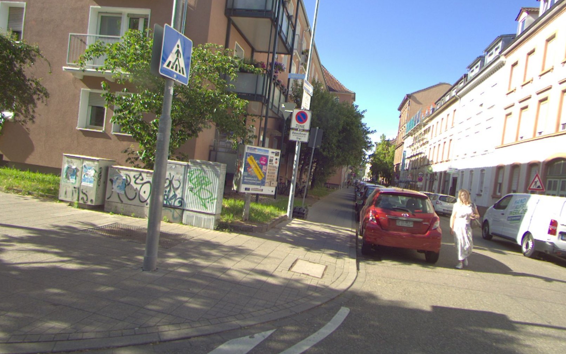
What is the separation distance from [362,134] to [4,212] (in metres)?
17.5

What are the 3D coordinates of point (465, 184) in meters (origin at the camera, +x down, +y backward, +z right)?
(0.65, -30.24, 16.19)

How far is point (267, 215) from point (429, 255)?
4310 millimetres

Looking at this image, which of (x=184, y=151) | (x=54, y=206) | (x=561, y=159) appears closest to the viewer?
(x=54, y=206)

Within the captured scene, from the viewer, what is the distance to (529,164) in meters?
19.4

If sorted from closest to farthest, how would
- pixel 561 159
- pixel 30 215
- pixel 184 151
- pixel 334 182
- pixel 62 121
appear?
pixel 30 215, pixel 184 151, pixel 62 121, pixel 561 159, pixel 334 182

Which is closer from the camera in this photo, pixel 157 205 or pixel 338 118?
pixel 157 205

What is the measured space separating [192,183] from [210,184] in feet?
1.34

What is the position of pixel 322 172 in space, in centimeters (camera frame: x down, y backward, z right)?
(-37, -2869, 330)

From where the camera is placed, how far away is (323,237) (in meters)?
8.92

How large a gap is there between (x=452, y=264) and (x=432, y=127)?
144ft

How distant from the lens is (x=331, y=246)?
8.01m

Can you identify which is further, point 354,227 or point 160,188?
point 354,227

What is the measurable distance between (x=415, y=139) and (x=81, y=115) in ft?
188

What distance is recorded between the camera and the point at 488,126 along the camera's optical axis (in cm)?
2635

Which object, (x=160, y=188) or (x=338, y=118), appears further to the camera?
(x=338, y=118)

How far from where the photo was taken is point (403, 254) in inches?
323

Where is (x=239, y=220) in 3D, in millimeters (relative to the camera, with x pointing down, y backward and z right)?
(993, -8248, -1028)

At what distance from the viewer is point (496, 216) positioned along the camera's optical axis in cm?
1272

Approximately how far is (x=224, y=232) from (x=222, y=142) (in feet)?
19.6

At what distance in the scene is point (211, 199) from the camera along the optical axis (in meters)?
7.43

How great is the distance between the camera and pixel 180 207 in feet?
24.8

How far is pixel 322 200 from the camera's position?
21.6 meters
